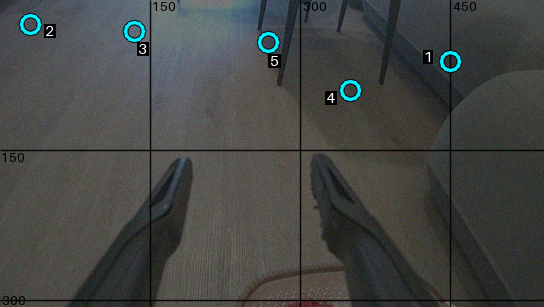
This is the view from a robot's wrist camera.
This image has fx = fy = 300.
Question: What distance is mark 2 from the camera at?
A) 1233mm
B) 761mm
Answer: A)

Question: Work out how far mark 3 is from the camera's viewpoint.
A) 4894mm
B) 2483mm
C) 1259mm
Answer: C)

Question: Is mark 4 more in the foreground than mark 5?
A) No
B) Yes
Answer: B)

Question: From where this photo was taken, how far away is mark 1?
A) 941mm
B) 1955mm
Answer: A)

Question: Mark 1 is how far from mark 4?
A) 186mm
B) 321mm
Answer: B)

